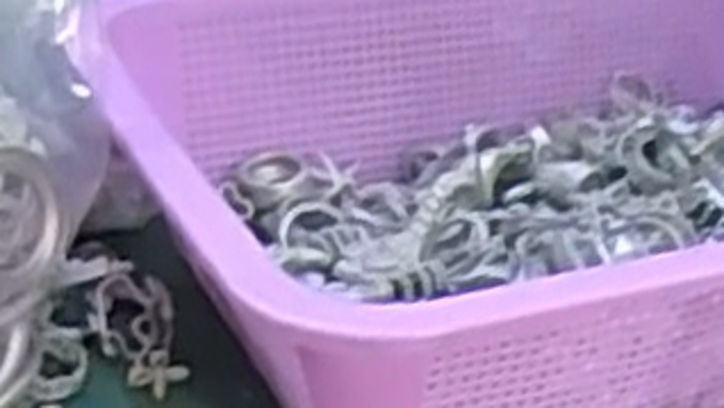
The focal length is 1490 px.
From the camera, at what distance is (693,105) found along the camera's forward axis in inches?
22.32

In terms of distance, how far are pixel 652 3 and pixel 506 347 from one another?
0.271 m

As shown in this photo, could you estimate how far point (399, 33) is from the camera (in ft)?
1.751

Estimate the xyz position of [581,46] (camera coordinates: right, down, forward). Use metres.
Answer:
(0.083, -0.060, 0.559)

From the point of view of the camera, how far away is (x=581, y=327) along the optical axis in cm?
34.5

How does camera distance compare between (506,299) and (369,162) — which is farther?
(369,162)

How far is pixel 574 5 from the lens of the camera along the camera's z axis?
1.831 feet

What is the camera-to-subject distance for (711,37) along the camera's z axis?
57.4 centimetres

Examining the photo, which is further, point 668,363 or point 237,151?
point 237,151

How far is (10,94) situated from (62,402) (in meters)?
0.086

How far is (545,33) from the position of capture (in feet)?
1.821

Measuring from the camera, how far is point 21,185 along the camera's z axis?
1.256 ft

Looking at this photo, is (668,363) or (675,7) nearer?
(668,363)

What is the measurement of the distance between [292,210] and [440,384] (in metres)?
0.155

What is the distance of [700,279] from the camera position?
13.66 inches

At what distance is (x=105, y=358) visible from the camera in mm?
446

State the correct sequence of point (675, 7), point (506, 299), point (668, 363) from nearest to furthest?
point (506, 299), point (668, 363), point (675, 7)

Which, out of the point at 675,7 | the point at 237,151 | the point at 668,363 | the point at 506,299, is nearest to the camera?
the point at 506,299

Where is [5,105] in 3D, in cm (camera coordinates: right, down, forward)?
(-9.7, -2.7, 42.5)

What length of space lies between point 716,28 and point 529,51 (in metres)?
0.080

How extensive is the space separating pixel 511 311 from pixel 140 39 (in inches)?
8.35

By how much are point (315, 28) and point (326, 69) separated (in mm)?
21

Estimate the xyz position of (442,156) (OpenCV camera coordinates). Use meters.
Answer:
(0.028, -0.017, 0.516)
